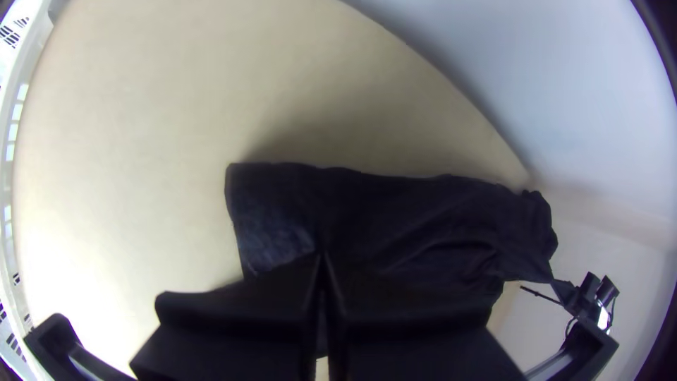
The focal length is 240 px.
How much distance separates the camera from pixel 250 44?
0.555 feet

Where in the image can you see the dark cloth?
[408, 218]

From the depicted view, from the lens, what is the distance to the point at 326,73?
20.2cm

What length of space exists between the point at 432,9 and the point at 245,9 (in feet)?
0.886

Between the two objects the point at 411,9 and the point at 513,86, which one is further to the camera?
the point at 513,86

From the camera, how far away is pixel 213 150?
6.83 inches

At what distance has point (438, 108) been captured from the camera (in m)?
0.270

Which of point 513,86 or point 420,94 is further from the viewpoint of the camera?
point 513,86

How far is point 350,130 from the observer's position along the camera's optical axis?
22.1cm

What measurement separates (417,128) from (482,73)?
0.856 ft

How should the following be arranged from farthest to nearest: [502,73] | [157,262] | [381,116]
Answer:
[502,73], [381,116], [157,262]

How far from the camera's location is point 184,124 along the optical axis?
0.160 m

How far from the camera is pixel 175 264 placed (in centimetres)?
17.1

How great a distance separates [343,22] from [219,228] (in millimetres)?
226

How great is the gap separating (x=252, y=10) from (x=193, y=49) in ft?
0.206

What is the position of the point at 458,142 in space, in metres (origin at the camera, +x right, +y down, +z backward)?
(0.191, -0.074, -0.297)

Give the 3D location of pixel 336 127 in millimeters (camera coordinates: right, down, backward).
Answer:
(13, -61, -214)

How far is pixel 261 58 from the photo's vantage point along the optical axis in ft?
0.576
